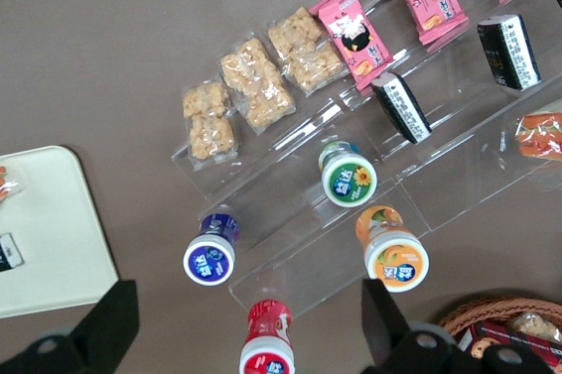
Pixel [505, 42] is 13.8 cm above the table.
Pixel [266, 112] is 5.2 cm above the table.
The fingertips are 40.5 cm off the table.
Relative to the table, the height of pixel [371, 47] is 6.4 cm.
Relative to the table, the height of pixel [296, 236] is 0.0 cm.
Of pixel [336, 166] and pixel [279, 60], pixel [279, 60] is lower.
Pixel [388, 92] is 14.0 cm above the table.
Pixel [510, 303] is 4.3 cm above the table.
